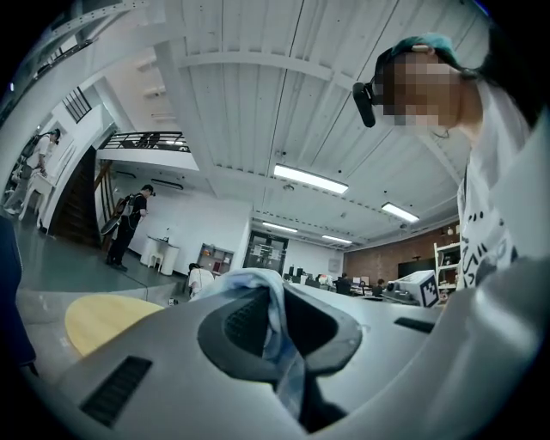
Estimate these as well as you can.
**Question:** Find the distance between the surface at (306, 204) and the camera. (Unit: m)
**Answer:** 3.468 m or so.

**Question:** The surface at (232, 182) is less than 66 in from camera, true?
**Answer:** Nope

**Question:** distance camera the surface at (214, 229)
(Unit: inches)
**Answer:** Somewhere near 134.4 in.

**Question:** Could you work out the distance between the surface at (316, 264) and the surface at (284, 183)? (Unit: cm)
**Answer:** Estimated: 378.4 cm.

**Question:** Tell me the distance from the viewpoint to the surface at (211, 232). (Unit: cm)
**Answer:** Roughly 337.2 cm from the viewpoint.

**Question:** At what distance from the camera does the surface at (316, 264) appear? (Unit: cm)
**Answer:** Maybe 502.6 cm.

